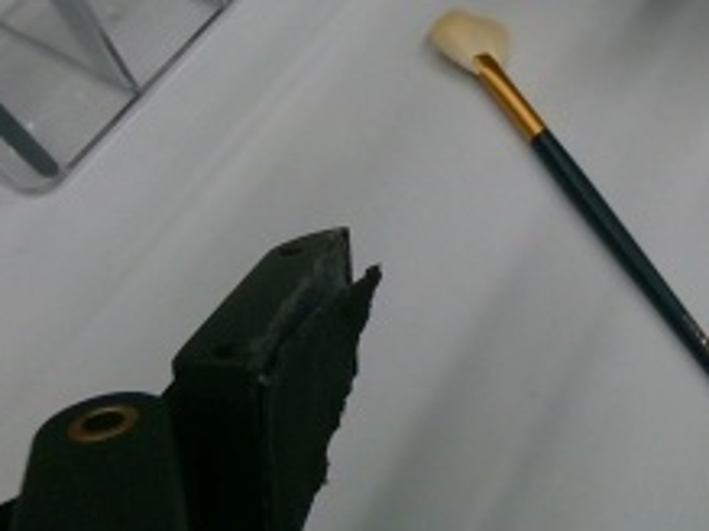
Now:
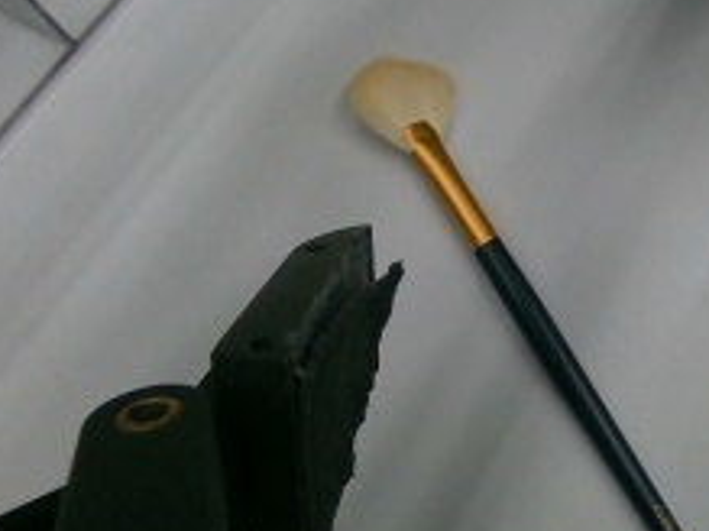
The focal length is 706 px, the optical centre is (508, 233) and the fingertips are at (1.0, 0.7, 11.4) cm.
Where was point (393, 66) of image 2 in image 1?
[463, 15]
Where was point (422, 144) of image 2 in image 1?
[488, 68]
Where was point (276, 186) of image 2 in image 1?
[374, 100]
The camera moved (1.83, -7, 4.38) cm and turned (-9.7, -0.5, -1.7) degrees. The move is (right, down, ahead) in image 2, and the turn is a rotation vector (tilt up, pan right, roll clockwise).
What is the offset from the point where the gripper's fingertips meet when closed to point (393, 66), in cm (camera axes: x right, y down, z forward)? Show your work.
Match in image 1: (463, 15)
Lens distortion: small
With the camera's turn undone = (463, 15) rotated by (9.7, 0.5, 1.7) degrees = (475, -126)
Parallax in y = -126 − 66 = -192 px
Pixels from centre = -126 − 233 = -359 px
Depth = (focal length × move down − pixels from centre × move ahead) ÷ parallax = (706 × (-7) − (-359) × 4.38) ÷ (-192) = (-4942 − (-1572.42)) ÷ (-192) = -3369.58 ÷ (-192) = 17.5 cm
Right of the camera = (x − centre x) × depth ÷ focal length = (393 − 508) × 17.5 ÷ 706 = -2.9 cm
Down from the camera = (y − centre y) × depth ÷ focal length = (66 − 233) × 17.5 ÷ 706 = -4.1 cm
From the fingertips = (right, down, depth) − fingertips = (-2.9, -4.1, 17.5) − (1.0, 0.7, 11.4) = (-3.9, -4.8, 6.1) cm
Between the fingers? no
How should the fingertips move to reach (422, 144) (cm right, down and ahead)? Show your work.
Match in image 1: (488, 68)
Lens distortion: small
With the camera's turn undone = (488, 68) rotated by (9.7, 0.5, 1.7) degrees = (500, -65)
Parallax in y = -65 − 144 = -209 px
Pixels from centre = -65 − 233 = -298 px
Depth = (focal length × move down − pixels from centre × move ahead) ÷ parallax = (706 × (-7) − (-298) × 4.38) ÷ (-209) = (-4942 − (-1305.24)) ÷ (-209) = -3636.76 ÷ (-209) = 17.4 cm
Right of the camera = (x − centre x) × depth ÷ focal length = (422 − 508) × 17.4 ÷ 706 = -2.1 cm
Down from the camera = (y − centre y) × depth ÷ focal length = (144 − 233) × 17.4 ÷ 706 = -2.2 cm
From the fingertips = (right, down, depth) − fingertips = (-2.1, -2.2, 17.4) − (1.0, 0.7, 11.4) = (-3.1, -2.9, 6.0) cm
Between the fingers? no
